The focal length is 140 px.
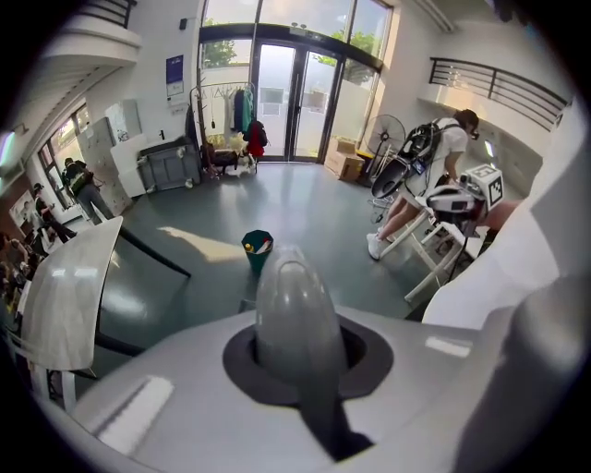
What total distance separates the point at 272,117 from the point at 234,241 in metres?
2.537

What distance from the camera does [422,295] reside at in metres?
1.073

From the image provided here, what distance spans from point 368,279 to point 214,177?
2712mm

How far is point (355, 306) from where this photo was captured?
983 millimetres

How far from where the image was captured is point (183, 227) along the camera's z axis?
51.49 inches

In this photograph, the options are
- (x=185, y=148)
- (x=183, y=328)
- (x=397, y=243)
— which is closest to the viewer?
(x=183, y=328)

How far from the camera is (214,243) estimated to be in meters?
1.224

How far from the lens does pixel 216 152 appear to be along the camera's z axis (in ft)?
7.189

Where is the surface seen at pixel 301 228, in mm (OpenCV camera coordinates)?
(32, -78, 1508)

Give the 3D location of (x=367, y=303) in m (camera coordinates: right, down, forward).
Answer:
(0.555, 0.550, 1.004)

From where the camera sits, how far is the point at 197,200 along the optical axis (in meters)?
1.674

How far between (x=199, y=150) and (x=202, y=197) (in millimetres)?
950

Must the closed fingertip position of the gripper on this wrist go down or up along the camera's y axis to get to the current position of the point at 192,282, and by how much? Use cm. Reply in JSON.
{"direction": "down", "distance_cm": 32.0}

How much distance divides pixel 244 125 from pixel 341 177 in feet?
6.419

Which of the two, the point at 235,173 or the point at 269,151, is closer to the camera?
the point at 235,173

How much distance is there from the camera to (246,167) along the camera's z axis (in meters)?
2.499

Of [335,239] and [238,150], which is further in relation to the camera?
[238,150]

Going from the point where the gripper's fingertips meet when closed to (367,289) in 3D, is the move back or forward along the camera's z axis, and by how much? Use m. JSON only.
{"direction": "forward", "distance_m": 0.979}

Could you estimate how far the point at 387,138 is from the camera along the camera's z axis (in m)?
2.002

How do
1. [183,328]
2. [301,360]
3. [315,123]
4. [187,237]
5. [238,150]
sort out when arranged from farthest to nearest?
[315,123] > [238,150] > [187,237] > [183,328] > [301,360]

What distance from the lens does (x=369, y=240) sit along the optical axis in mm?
1410

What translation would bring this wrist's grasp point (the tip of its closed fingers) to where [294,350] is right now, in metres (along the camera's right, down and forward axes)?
(-0.011, 0.012, -0.044)

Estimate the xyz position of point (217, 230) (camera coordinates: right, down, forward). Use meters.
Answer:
(-0.847, -0.055, 1.340)

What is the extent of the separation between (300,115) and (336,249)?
2795 mm

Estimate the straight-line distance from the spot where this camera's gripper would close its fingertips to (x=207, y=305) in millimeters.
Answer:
1086

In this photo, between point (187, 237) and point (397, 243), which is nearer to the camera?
point (397, 243)

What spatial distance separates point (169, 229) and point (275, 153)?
2475 mm
